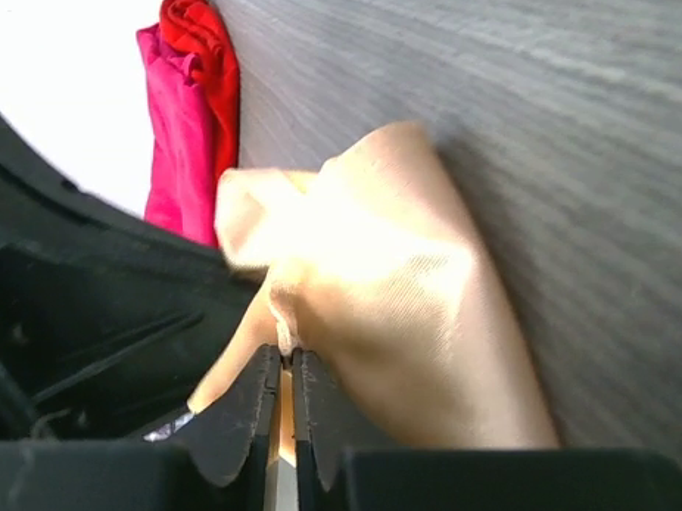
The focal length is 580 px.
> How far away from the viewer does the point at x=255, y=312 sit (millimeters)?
140
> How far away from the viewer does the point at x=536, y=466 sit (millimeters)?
34
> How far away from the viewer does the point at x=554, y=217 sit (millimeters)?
101
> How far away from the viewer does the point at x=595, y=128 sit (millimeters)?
92
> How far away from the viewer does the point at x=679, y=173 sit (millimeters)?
79
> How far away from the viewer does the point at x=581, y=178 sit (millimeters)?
95
